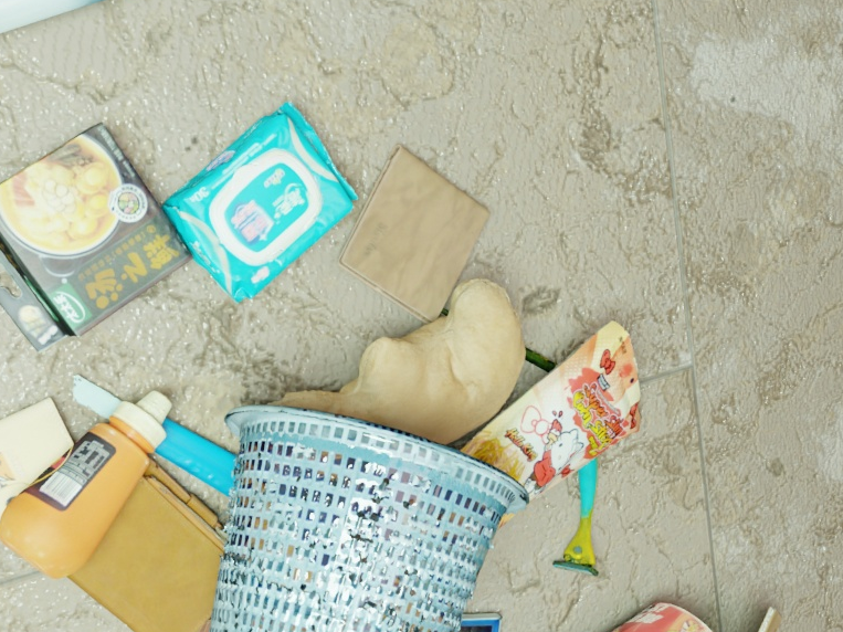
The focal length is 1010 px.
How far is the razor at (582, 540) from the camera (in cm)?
94.8
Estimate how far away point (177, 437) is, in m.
0.774
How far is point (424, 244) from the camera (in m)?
0.823
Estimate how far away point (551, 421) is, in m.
0.845
